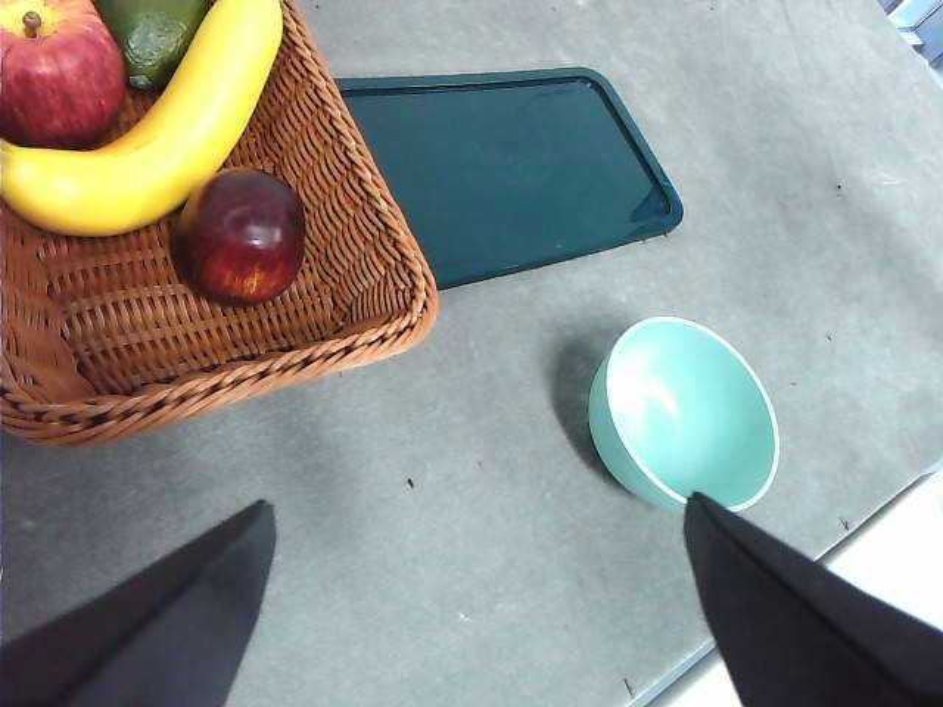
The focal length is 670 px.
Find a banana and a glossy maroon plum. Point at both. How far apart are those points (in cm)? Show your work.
Banana: pixel (109, 190), depth ≈ 30.4 cm
Glossy maroon plum: pixel (237, 246), depth ≈ 30.5 cm
Gap in the image plane ≈ 6.2 cm
Depth gap = 30.5 − 30.4 = 0.1 cm
Distance = √(gap in the image plane² + depth gap²) = √(6.2² + 0.1²) = 6.2 cm
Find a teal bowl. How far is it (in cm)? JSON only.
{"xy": [682, 419], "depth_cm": 45.2}
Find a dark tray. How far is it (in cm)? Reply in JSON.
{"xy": [519, 170], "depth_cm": 48.9}
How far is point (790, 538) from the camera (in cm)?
45.2
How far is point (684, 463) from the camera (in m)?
0.431
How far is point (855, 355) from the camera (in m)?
0.563
